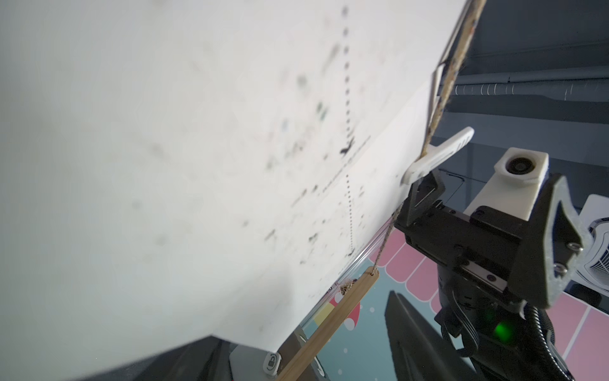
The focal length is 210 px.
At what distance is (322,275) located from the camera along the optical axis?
13.2 cm

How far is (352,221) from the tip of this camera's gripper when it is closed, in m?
0.046

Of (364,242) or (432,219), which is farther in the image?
(432,219)

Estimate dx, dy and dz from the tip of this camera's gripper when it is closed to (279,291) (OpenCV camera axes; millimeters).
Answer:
(-13, -5, 2)

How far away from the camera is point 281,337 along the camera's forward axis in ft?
0.461

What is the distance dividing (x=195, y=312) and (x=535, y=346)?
0.303 metres

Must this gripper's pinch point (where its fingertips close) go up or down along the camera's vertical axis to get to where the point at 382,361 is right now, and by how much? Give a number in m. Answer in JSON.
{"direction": "down", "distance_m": 0.524}

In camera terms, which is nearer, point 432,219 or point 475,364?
point 432,219

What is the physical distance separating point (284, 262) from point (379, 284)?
95.7 centimetres

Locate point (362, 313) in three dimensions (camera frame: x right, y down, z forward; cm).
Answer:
(22.5, 48.7, 86.3)

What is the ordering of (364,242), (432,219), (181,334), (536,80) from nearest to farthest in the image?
(181,334) < (364,242) < (432,219) < (536,80)

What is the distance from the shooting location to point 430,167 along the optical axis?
0.461 feet

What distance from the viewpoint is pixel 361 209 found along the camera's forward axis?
4.64 inches

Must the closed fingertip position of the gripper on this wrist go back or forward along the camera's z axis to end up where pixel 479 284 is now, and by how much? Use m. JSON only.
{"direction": "forward", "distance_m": 0.086}

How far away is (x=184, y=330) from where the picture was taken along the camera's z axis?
0.064 metres

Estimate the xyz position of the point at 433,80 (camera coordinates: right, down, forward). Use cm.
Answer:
(5.0, -3.9, 8.5)

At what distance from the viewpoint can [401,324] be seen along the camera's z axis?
0.079m

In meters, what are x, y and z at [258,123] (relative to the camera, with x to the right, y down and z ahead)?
(-0.010, -0.011, 0.042)

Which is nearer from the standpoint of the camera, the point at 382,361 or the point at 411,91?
the point at 411,91

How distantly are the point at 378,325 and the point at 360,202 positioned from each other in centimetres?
89.7

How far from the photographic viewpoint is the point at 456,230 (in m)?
0.205

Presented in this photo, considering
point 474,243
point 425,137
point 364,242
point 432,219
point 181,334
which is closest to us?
point 181,334

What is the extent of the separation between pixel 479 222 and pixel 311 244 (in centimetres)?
19.3

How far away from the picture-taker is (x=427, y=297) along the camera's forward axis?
810 mm

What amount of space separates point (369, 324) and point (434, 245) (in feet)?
2.575

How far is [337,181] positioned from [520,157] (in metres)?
0.245

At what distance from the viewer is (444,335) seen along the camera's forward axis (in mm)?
244
